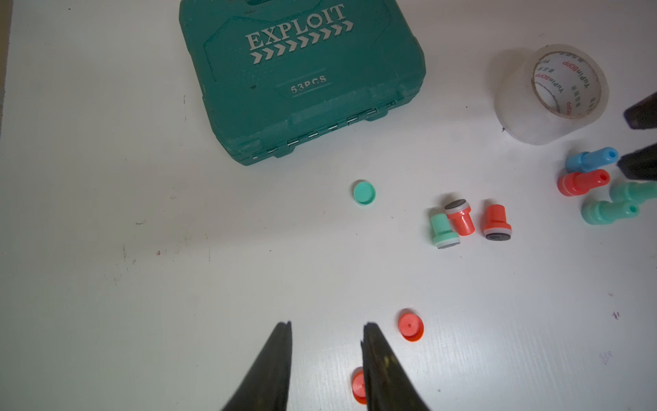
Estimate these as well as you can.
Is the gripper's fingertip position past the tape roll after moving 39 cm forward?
yes
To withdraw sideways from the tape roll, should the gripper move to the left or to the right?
left
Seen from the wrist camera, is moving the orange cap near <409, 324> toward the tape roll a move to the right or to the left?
right
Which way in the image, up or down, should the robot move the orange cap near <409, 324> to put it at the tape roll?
up
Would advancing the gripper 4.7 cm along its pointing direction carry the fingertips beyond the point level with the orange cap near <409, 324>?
no
